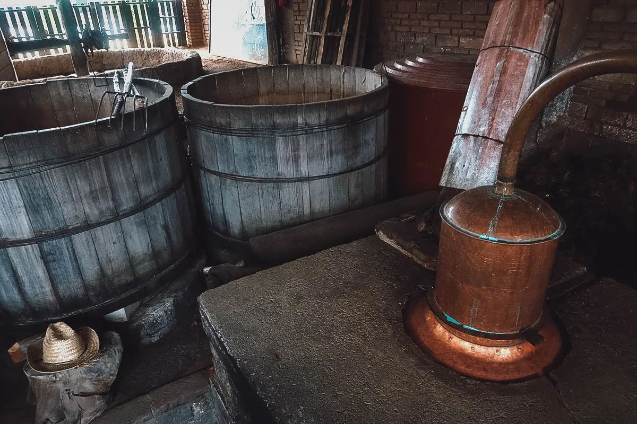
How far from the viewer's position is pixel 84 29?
18.0 ft

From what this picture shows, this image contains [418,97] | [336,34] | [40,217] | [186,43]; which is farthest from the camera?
[186,43]

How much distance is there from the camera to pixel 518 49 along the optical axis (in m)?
2.30

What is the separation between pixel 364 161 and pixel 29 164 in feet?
6.95

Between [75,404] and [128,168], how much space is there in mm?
1463

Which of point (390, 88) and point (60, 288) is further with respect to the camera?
point (390, 88)

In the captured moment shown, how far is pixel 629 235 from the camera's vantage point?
9.11 feet

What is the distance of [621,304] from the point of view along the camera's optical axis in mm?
2021

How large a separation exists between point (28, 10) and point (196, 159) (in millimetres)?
13547

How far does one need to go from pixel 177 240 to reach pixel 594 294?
2658mm

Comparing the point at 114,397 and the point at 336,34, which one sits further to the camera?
the point at 336,34

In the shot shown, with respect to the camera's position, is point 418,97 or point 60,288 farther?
point 418,97

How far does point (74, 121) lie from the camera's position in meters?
3.86

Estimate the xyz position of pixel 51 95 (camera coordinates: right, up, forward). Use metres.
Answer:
(-2.35, 1.03, 3.71)

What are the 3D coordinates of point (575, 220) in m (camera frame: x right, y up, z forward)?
(1.78, -0.06, 2.92)

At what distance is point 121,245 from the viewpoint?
2715 millimetres

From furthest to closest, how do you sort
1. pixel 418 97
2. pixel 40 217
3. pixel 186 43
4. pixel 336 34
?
1. pixel 186 43
2. pixel 336 34
3. pixel 418 97
4. pixel 40 217

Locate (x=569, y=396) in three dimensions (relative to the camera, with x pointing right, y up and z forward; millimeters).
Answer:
(942, -693, 1584)

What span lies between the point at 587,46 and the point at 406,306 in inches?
106

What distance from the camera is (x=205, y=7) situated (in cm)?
1451

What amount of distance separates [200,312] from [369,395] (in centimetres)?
99

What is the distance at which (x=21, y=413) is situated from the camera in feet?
8.57

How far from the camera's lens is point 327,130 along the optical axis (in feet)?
9.43
